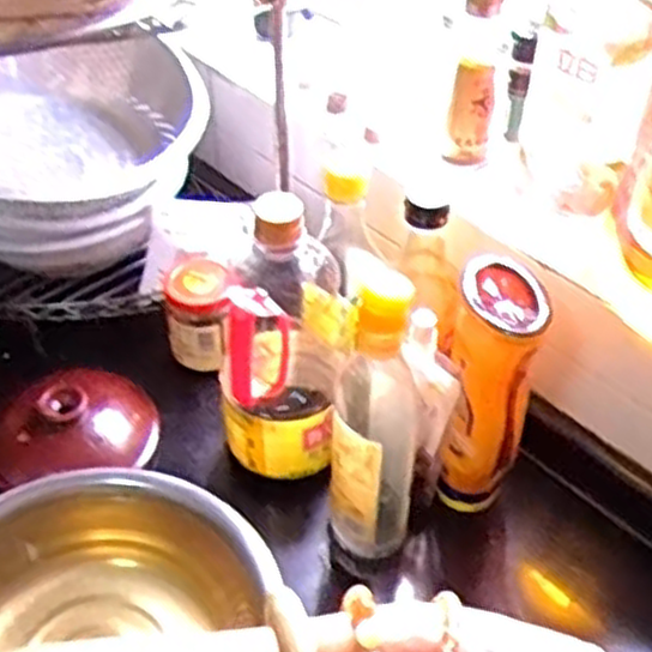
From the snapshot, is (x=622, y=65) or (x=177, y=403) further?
(x=177, y=403)

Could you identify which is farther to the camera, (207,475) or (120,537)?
(207,475)

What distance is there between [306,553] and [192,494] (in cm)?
12.9

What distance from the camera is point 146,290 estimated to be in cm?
90.8

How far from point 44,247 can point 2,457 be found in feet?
0.66

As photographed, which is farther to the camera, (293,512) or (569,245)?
(293,512)

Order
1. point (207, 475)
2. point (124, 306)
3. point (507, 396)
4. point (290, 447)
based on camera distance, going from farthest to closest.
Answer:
point (124, 306) > point (207, 475) > point (290, 447) > point (507, 396)

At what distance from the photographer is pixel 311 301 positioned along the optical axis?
2.474ft

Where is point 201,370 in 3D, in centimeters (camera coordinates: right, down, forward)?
(-11.6, 4.2, 86.3)

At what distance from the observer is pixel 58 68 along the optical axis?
935 mm

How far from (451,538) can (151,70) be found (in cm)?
53.1

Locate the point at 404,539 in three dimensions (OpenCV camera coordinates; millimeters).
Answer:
(66, 180, 774)

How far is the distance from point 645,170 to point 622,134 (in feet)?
0.24

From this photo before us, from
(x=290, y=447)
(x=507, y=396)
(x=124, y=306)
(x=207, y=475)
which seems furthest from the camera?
(x=124, y=306)

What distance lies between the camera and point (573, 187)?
740mm

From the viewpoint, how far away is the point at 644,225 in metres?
0.62

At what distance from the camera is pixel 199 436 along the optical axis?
84.7cm

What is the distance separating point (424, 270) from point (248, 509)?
278 mm

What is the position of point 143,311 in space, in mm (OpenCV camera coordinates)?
(-177, -15, 892)

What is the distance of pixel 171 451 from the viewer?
88.3 cm

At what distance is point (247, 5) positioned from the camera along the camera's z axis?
929mm

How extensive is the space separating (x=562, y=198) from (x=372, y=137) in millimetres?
172

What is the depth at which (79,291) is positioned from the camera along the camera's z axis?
0.94 metres
